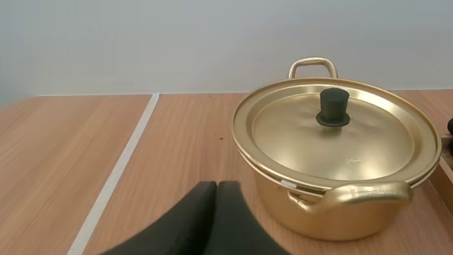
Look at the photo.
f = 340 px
[request] gripper aperture needed for the black knob @ [334, 107]? Answer in a sentence.
[reply] The physical width of the black knob @ [334, 107] comes out to 21 millimeters.
[request] how long the black knob @ [334, 107] in real life
Answer in a sentence.
[reply] In real life, the black knob @ [334, 107] is about 31 millimeters long.
[request] How far is the pot @ [338, 178] away from the black knob @ [334, 107]? Answer in a sentence.
[reply] distance from the pot @ [338, 178] to the black knob @ [334, 107] is roughly 63 millimeters
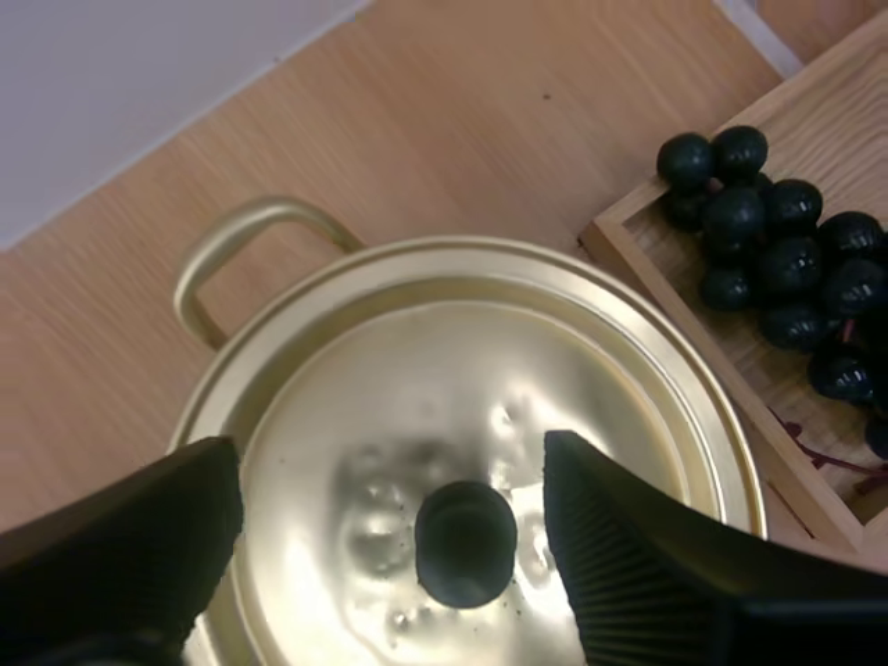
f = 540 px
[request] gripper aperture needed for the knob @ [465, 543]? Answer in a sentence.
[reply] The physical width of the knob @ [465, 543] comes out to 24 millimeters.
